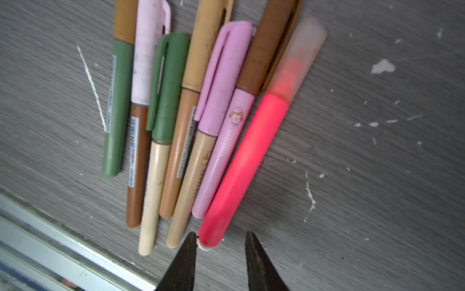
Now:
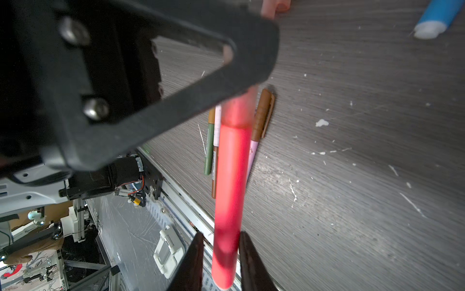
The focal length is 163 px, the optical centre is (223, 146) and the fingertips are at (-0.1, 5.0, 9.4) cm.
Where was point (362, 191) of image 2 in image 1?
[421, 185]
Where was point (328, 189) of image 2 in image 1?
[371, 186]
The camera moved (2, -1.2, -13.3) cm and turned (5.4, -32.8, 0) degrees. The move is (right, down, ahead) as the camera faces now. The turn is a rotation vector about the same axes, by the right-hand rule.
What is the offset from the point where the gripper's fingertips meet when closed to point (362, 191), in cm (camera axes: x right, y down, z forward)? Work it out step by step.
In image 1: (421, 185)
Lens distortion: small
Corrected for the turn = (421, 185) rotated by (-5.4, 32.8, 0) degrees = (1828, 451)
Shift in x = 1828 - 362 = 1466 px
Pixels from centre = 1828 - 223 = 1605 px
Depth = (focal length * move right - pixels from centre * move ahead) / shift = (163 * 2 - 1605 * (-13.3)) / 1466 = (326 - (-21346.5)) / 1466 = 21672.5 / 1466 = 14.8 cm
Right of the camera ~ 12.7 cm
Down from the camera ~ 3.8 cm
Offset = (right, down, depth) - fingertips = (12.7, 3.8, 14.8) - (-0.1, 5.0, 9.4) = (12.8, -1.2, 5.4) cm
Between the fingers? no
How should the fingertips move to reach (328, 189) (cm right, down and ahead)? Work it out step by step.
In image 1: (371, 186)
Lens distortion: small
Corrected for the turn = (371, 186) rotated by (-5.4, 32.8, 0) degrees = (877, 302)
Shift in x = 877 - 328 = 549 px
Pixels from centre = 877 - 223 = 654 px
Depth = (focal length * move right - pixels from centre * move ahead) / shift = (163 * 2 - 654 * (-13.3)) / 549 = (326 - (-8698.2)) / 549 = 9024.2 / 549 = 16.4 cm
Right of the camera ~ 10.6 cm
Down from the camera ~ 4.1 cm
Offset = (right, down, depth) - fingertips = (10.6, 4.1, 16.4) - (-0.1, 5.0, 9.4) = (10.7, -0.9, 7.0) cm
Between the fingers? no
